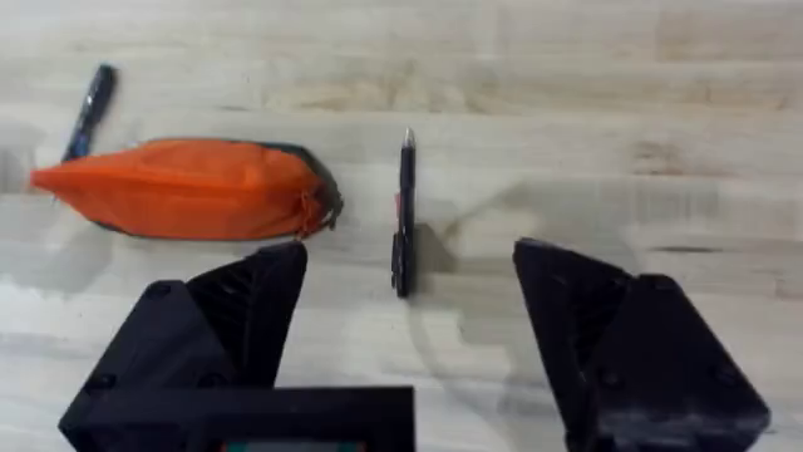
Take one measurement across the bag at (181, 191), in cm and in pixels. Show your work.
Physical size ≈ 8.3 cm
Endpoints: (181, 138), (181, 239)
Size in the image = 239 - 138 = 101 px
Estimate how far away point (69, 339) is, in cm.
44.7
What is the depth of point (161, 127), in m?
0.436
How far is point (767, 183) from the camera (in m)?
0.357
